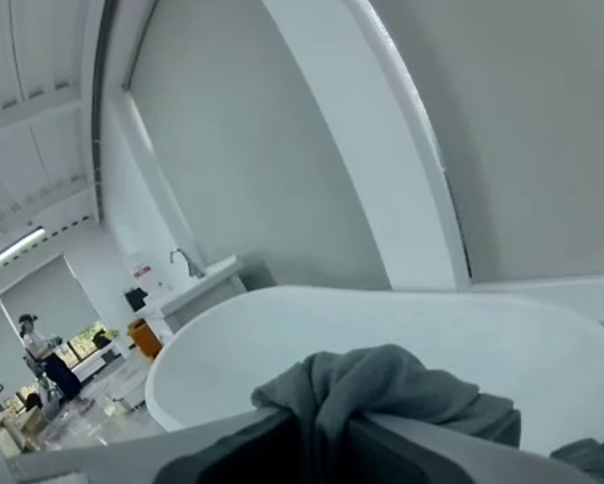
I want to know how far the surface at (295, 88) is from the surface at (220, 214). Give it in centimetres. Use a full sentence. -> Measured point to point, the surface at (295, 88) and the surface at (220, 214) are 94.3 centimetres apart.
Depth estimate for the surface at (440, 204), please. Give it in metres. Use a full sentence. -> The depth of the surface at (440, 204) is 0.613 metres.
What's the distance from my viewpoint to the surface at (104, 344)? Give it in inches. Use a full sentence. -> The range from the camera to the surface at (104, 344) is 163.0 inches.
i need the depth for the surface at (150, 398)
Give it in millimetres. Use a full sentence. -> Along the camera's viewing axis, the surface at (150, 398) is 574 millimetres out.
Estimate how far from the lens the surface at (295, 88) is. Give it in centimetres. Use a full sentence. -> The surface at (295, 88) appears at a camera distance of 88.9 centimetres.
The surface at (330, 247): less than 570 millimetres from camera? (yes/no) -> no
